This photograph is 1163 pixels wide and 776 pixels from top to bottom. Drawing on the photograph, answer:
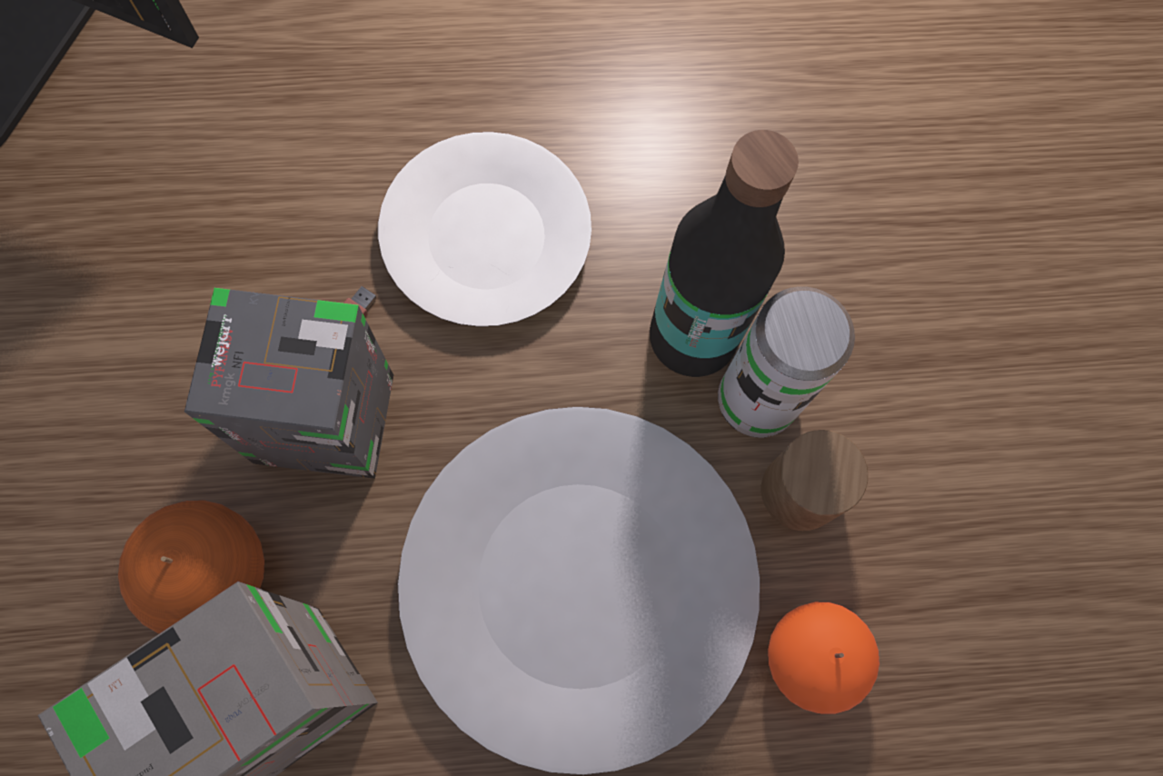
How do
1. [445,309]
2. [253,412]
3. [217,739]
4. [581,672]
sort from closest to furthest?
[217,739]
[253,412]
[581,672]
[445,309]

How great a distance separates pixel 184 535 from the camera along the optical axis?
548 mm

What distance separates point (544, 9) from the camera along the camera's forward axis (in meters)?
0.74

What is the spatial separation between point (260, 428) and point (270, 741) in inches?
6.56

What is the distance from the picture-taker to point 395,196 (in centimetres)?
67.0

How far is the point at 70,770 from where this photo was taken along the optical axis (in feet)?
1.39

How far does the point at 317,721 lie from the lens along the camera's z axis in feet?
1.58

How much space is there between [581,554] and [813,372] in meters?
0.19

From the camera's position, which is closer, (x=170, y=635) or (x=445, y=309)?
(x=170, y=635)

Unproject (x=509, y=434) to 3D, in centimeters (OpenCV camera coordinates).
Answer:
(-4.5, 2.9, 62.3)

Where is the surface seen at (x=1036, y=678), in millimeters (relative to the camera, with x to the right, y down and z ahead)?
(278, 177, 608)

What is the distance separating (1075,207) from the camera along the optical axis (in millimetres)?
702

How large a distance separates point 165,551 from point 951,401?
492mm

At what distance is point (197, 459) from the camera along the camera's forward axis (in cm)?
63.2

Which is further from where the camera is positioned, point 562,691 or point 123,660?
point 562,691

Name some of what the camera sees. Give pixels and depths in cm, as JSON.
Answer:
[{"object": "box", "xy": [214, 694], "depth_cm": 43.5}]

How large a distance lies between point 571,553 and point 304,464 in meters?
0.17

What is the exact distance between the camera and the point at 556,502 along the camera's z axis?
2.055 feet
